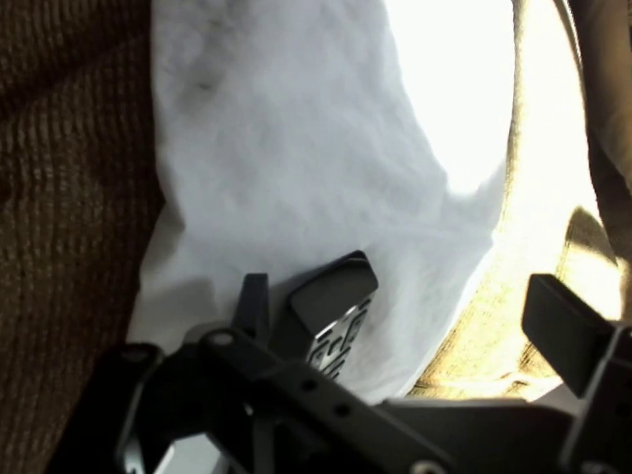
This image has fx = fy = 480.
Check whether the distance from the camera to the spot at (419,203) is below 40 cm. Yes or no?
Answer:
yes
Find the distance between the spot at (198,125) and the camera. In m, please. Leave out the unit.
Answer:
0.158
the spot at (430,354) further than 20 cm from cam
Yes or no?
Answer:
yes
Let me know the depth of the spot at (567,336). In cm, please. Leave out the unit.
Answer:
13.6
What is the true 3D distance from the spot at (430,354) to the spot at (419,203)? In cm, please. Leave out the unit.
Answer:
10.7
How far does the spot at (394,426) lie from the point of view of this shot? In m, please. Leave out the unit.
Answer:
0.077
